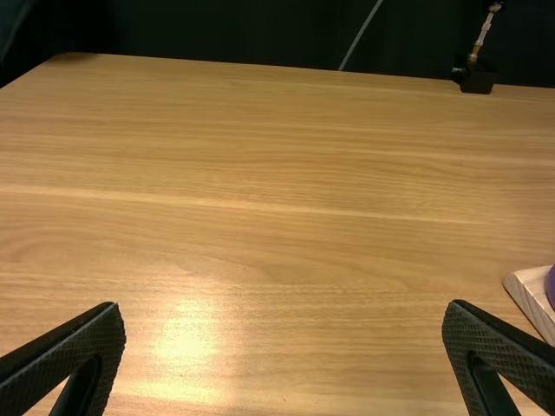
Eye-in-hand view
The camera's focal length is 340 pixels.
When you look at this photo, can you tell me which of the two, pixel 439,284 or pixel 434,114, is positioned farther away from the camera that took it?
Pixel 434,114.
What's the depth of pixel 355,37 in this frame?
55.6cm.
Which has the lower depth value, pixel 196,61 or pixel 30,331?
Pixel 30,331.
